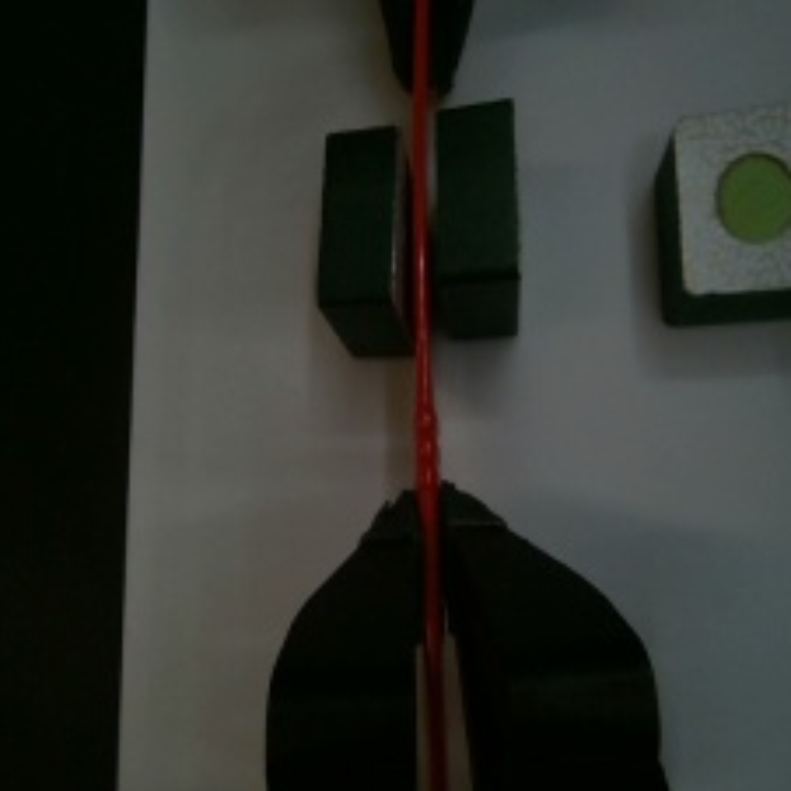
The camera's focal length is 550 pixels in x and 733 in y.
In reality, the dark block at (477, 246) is 17 mm wide.
